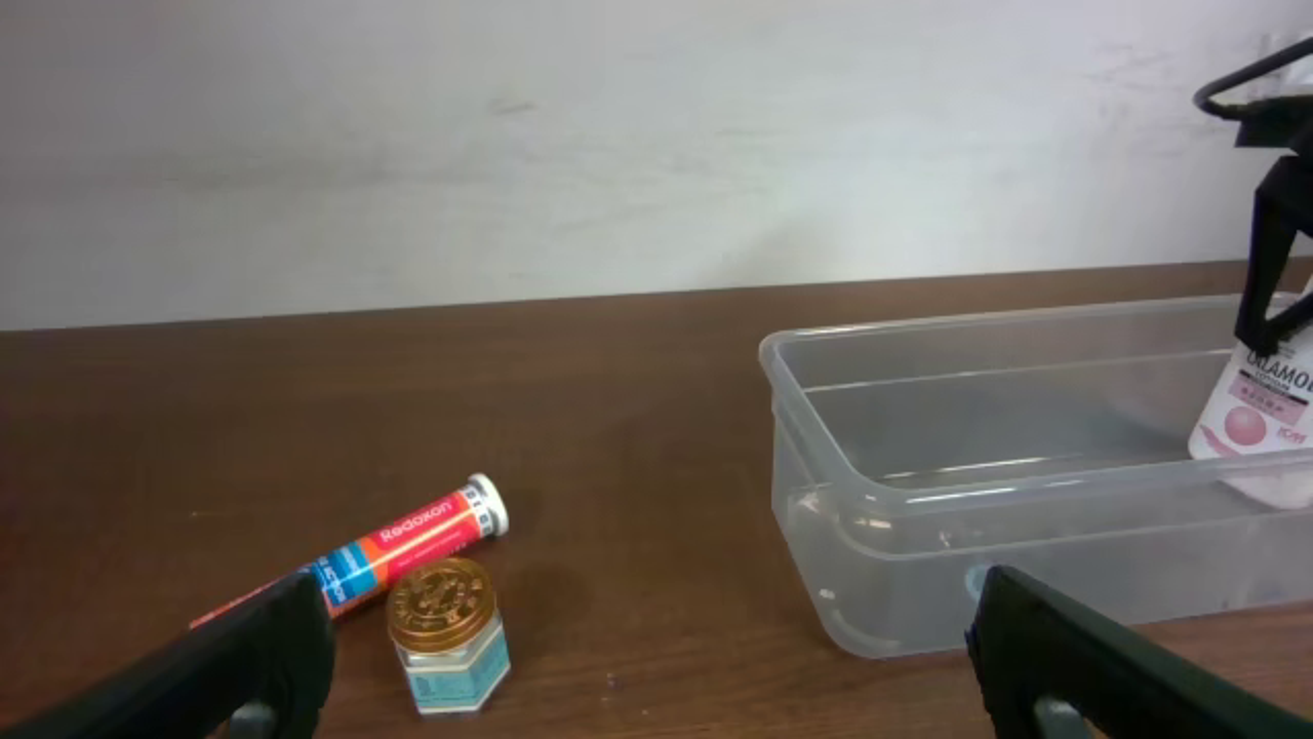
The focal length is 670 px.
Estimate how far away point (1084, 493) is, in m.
0.23
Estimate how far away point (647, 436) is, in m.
0.43
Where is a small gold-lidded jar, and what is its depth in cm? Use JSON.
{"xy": [444, 618], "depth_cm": 25.6}
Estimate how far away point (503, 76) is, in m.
0.53
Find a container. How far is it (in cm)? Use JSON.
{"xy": [981, 432], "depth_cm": 37.5}
